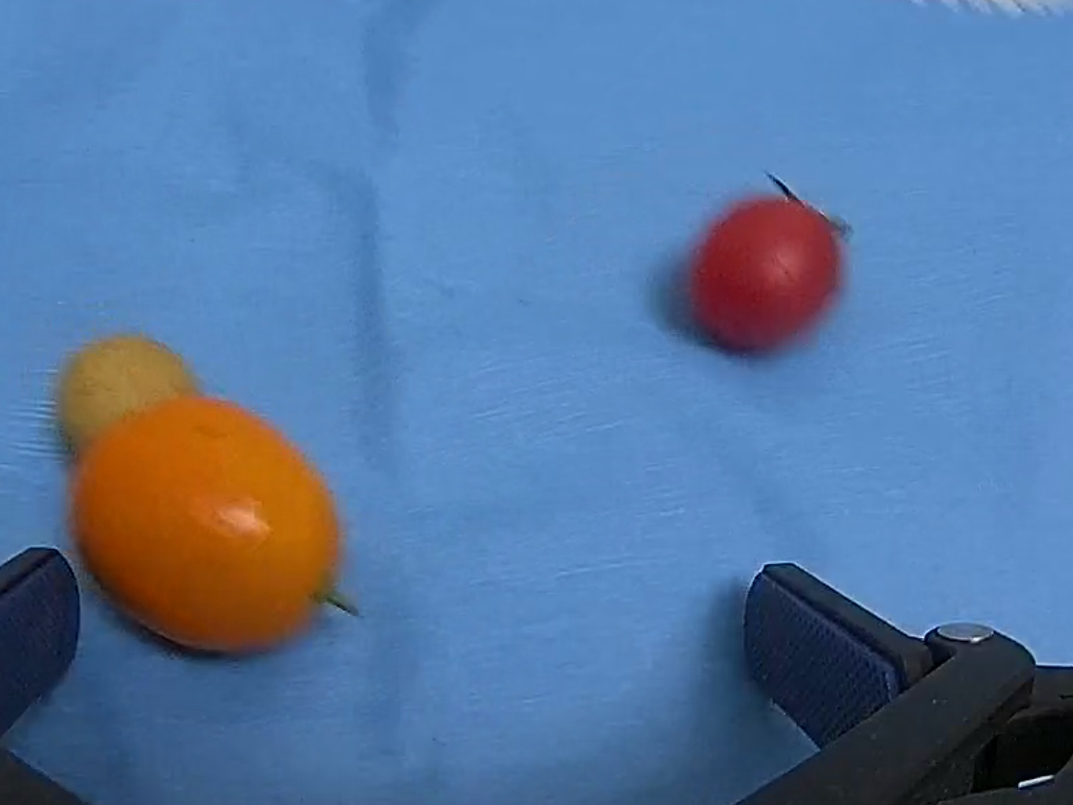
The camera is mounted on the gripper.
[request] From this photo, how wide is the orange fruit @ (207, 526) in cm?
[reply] About 3.9cm.
